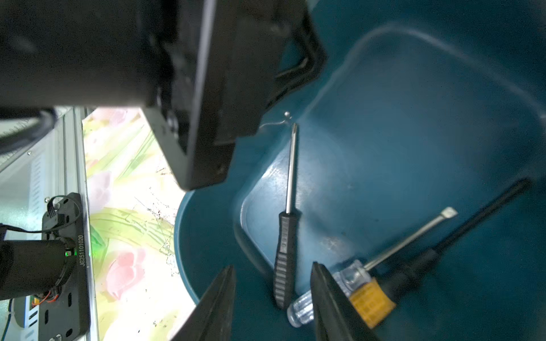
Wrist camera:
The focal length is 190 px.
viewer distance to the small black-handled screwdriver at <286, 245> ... 16.0 cm
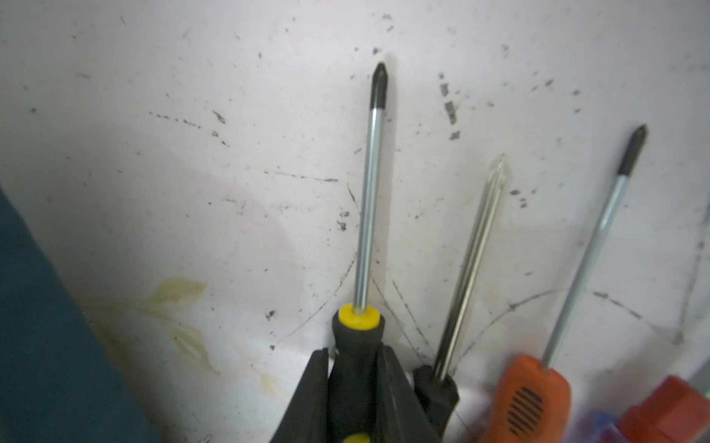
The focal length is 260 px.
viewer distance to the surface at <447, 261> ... 9.0 cm
